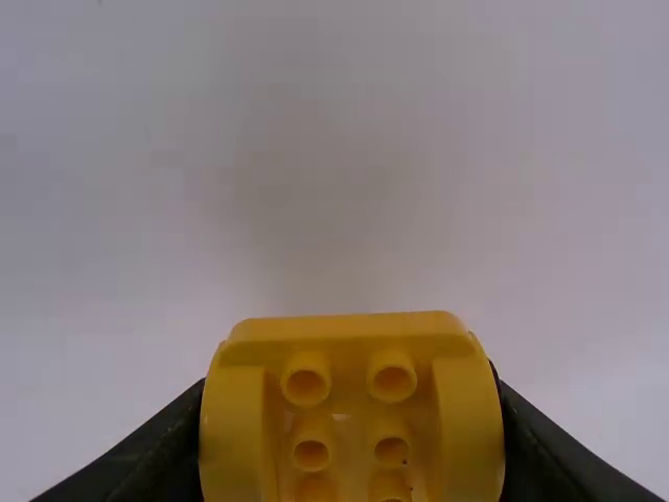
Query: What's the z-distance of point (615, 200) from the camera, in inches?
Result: 6.8 in
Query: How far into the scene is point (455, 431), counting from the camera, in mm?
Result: 77 mm
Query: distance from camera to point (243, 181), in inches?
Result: 5.8 in
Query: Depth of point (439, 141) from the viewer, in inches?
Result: 6.0 in
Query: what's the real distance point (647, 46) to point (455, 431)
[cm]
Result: 16.1 cm
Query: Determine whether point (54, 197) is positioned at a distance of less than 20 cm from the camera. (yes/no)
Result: Yes
